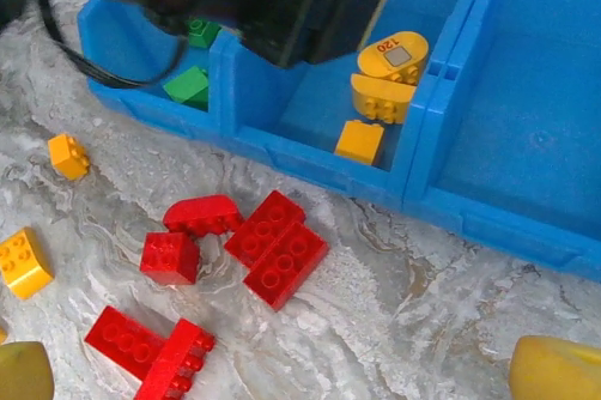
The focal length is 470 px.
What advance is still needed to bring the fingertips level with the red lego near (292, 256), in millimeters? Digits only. 232
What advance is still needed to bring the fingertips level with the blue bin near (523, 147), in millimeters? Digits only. 286
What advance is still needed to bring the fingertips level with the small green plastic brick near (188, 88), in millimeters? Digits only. 367
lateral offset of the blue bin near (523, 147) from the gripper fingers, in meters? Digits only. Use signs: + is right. +0.201
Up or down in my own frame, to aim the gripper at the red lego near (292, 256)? down
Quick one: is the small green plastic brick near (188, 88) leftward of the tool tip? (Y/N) Y
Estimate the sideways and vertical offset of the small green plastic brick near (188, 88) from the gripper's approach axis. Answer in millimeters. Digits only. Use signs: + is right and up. (-83, -33)
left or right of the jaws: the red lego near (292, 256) right
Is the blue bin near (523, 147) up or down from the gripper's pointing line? down
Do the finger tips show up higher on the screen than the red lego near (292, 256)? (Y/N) N
